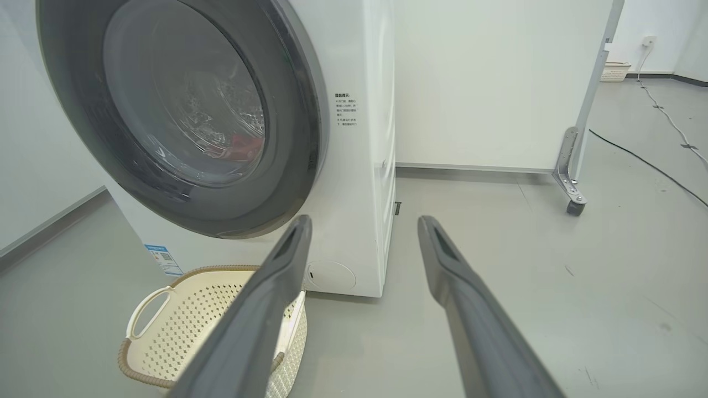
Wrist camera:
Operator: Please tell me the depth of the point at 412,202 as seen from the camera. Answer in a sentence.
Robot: I'd say 94.0cm.
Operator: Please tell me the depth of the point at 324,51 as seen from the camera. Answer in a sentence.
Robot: I'd say 33.6cm.
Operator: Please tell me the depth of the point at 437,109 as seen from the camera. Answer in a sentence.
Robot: I'd say 88.7cm.
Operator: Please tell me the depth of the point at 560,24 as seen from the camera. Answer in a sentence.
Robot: I'd say 68.0cm.
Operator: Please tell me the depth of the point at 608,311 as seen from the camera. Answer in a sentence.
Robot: I'd say 55.5cm.
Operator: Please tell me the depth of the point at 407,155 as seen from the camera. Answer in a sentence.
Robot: I'd say 101.2cm.
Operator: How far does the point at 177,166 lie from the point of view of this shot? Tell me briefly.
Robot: 50.4cm.
